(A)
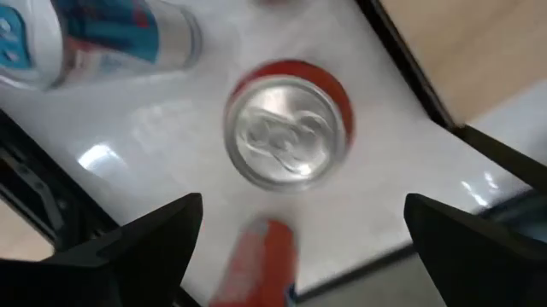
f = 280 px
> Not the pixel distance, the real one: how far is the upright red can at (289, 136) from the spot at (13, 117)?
32.7 centimeters.
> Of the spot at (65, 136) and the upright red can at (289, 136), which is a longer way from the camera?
The spot at (65, 136).
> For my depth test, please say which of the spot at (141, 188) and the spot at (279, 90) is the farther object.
The spot at (141, 188).
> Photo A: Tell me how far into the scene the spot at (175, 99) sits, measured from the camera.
25.5 centimeters.
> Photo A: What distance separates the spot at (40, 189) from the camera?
29.3 centimeters.
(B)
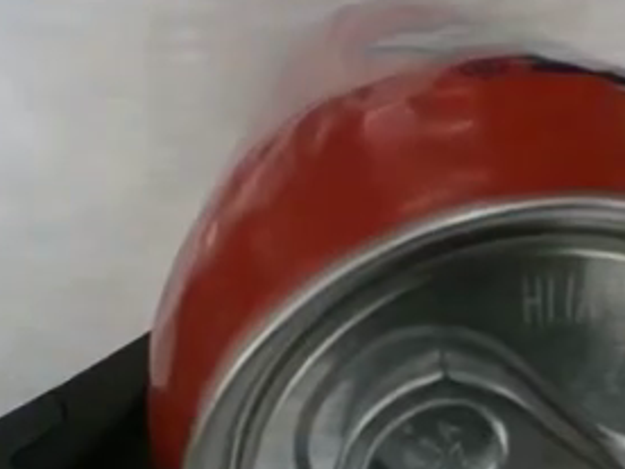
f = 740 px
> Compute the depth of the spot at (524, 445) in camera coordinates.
6.0 centimeters.
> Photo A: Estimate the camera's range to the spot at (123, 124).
27.2 centimeters.
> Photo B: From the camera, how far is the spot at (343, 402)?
6.1 centimeters.
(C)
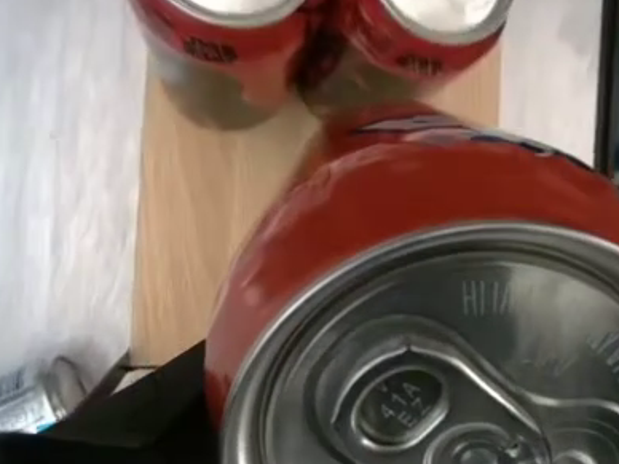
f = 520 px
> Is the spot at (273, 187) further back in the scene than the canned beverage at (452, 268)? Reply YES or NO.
YES.
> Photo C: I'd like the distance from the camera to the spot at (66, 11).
30.4 centimeters.
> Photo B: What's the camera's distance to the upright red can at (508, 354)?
5.9 centimeters.
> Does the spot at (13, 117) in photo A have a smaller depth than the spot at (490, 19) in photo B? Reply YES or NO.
NO.
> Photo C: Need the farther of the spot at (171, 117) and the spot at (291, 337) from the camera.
The spot at (171, 117).
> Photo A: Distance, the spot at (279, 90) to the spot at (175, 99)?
16.9 centimeters.
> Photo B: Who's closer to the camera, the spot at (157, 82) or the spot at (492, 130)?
The spot at (492, 130).
